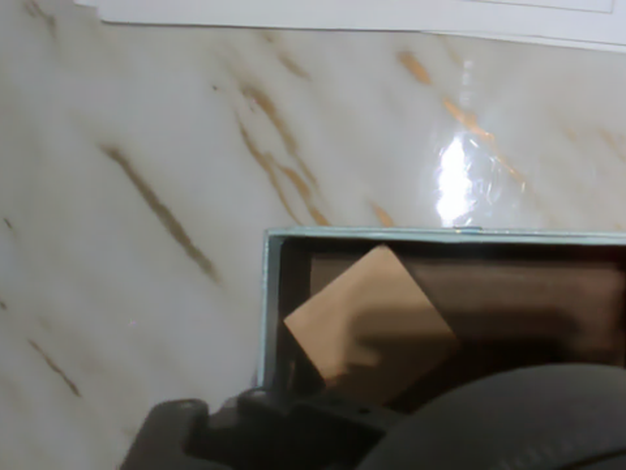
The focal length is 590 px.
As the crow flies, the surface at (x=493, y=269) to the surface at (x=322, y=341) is 88 millimetres.
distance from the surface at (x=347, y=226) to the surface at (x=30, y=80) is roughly 182 millimetres
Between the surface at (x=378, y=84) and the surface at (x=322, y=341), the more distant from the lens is the surface at (x=378, y=84).
